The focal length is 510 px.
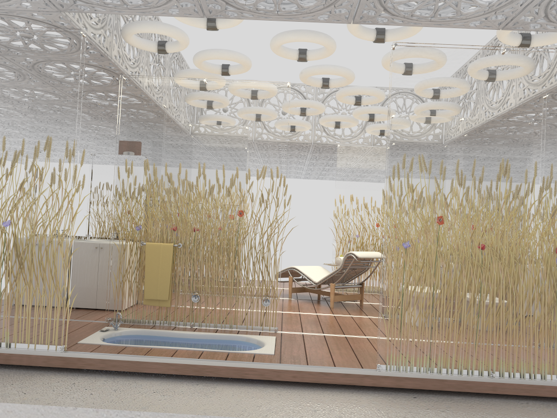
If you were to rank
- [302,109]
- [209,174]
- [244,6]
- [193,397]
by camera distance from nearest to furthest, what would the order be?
[193,397], [244,6], [209,174], [302,109]

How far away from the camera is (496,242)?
13.1 ft

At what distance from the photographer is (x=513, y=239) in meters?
4.00

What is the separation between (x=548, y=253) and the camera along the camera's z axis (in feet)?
13.1

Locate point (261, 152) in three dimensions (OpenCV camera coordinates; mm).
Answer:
(-177, -590, 5312)

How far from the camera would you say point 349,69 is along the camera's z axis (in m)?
6.35

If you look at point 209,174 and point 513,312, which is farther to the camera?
point 209,174

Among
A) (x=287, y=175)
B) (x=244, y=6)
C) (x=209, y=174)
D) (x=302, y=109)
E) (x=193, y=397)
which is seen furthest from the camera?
(x=287, y=175)

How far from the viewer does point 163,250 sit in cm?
520

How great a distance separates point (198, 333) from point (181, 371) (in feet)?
3.17

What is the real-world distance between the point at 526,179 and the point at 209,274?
309cm

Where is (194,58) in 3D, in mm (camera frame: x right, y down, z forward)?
(-1001, -1786, 6061)

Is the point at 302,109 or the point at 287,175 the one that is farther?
the point at 287,175

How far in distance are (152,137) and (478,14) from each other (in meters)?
3.26

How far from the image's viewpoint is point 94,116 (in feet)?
21.7

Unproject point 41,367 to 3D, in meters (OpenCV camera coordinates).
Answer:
(-1.95, 1.31, 4.16)

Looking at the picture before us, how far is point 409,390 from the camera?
4.10 m

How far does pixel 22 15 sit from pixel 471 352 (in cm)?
465

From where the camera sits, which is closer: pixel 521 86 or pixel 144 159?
pixel 521 86

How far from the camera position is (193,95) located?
534 centimetres

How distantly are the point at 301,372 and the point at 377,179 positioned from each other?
556cm

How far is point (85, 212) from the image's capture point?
21.5 feet

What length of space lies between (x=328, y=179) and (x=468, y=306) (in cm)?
1355
